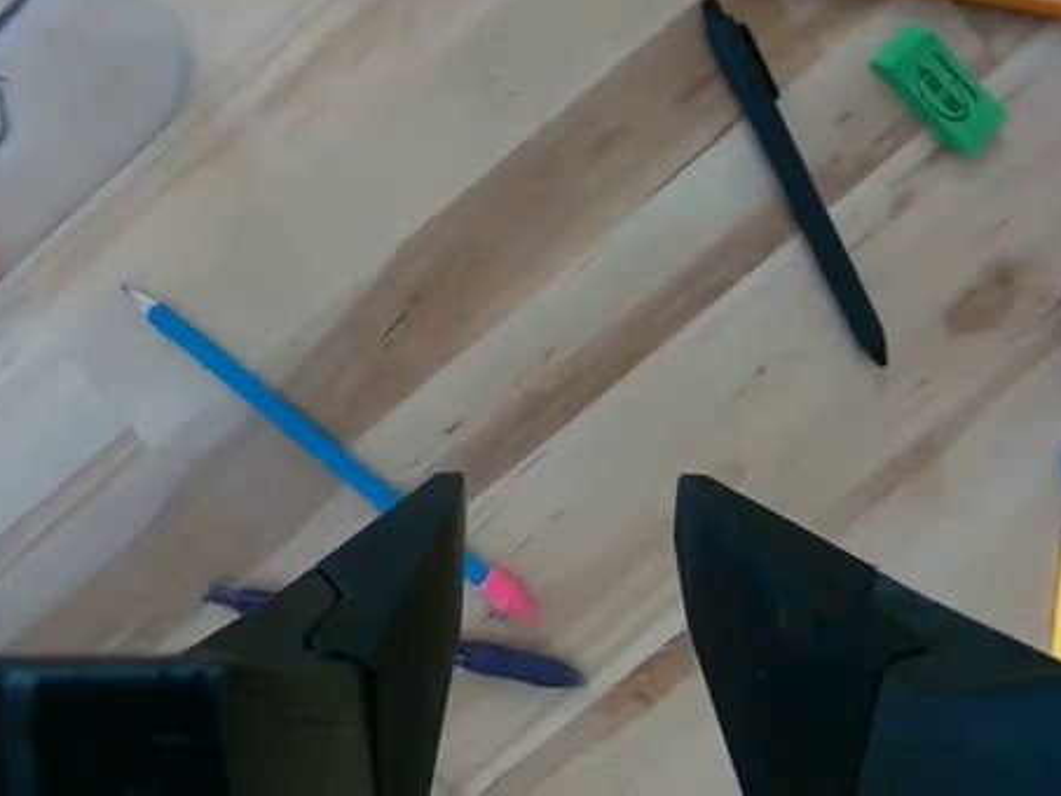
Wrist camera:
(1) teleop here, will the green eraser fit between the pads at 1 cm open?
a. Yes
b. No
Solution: b
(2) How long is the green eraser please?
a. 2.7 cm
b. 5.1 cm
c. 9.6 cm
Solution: b
